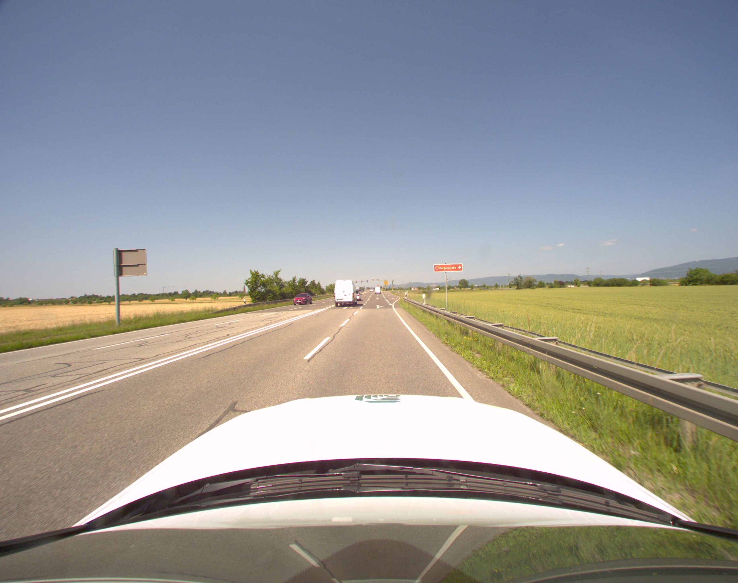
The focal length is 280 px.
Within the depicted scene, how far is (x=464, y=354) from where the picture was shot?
644cm

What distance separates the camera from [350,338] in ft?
30.4

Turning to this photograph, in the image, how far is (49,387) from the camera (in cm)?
468

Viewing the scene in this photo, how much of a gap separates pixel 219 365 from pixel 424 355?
178 inches

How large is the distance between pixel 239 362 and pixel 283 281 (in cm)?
4775

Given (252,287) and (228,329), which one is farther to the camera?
(252,287)

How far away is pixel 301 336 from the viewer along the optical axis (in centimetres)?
955

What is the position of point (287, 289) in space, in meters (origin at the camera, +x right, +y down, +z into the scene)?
(-18.03, 0.01, 57.25)

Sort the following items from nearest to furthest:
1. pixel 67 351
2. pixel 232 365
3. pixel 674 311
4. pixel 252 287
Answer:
pixel 232 365
pixel 67 351
pixel 674 311
pixel 252 287

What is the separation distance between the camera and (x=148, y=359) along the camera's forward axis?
21.6 ft

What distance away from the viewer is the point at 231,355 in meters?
6.87

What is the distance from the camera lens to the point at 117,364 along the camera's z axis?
622 centimetres

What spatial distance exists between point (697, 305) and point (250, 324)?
119 ft

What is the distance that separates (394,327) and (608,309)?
22.9 metres

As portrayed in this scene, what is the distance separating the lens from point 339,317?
1629 centimetres

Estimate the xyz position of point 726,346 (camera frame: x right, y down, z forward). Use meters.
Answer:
(9.91, 1.55, 7.76)

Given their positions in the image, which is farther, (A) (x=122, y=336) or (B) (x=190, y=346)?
(A) (x=122, y=336)

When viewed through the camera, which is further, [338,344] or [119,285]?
[119,285]

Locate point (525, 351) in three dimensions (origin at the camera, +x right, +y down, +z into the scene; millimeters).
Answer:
(2560, 1033, 4663)

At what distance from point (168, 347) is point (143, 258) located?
14964 millimetres

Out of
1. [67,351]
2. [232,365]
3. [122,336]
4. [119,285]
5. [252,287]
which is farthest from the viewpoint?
[252,287]

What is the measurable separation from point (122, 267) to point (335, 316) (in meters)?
15.3

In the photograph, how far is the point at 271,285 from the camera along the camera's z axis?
4490 centimetres
